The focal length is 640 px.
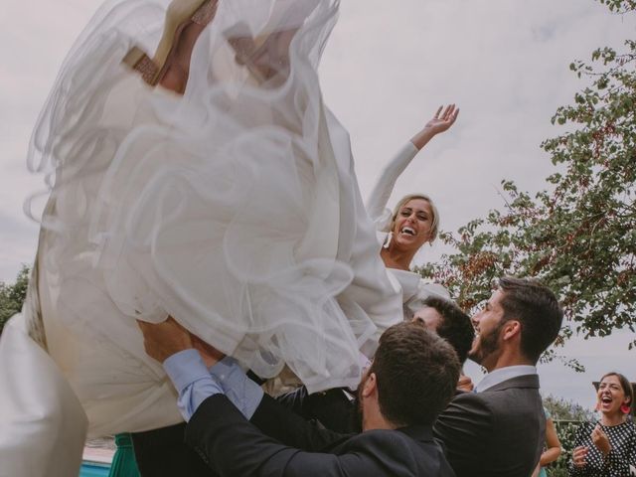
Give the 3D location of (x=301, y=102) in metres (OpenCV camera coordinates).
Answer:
(-0.04, -0.34, 1.59)

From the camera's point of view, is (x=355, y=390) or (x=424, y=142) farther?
(x=424, y=142)

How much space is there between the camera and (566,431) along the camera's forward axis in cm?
915

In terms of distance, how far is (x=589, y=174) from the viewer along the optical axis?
9469mm

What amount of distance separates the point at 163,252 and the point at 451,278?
8.97m

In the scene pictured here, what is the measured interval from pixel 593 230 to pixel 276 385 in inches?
317

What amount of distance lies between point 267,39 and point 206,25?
160 millimetres

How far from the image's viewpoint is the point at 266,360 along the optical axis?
1711 mm

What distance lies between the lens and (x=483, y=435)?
7.68 ft

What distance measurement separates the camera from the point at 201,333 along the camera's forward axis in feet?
5.17

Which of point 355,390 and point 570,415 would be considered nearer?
point 355,390

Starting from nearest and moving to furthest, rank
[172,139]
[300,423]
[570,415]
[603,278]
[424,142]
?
[172,139], [300,423], [424,142], [603,278], [570,415]

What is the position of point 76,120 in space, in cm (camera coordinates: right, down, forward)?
(-58, -28, 155)

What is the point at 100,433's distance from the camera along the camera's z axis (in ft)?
5.97

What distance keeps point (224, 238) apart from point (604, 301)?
327 inches

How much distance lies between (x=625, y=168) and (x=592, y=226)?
925mm

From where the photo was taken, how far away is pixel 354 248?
6.02 feet

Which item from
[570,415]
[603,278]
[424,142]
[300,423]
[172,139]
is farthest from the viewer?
[570,415]

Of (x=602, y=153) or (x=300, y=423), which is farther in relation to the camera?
(x=602, y=153)

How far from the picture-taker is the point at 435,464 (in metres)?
1.58

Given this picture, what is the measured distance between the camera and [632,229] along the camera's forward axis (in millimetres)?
8570

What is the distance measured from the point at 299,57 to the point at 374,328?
0.80 metres

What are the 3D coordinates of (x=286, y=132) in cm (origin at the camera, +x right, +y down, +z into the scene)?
(-8, -26, 158)
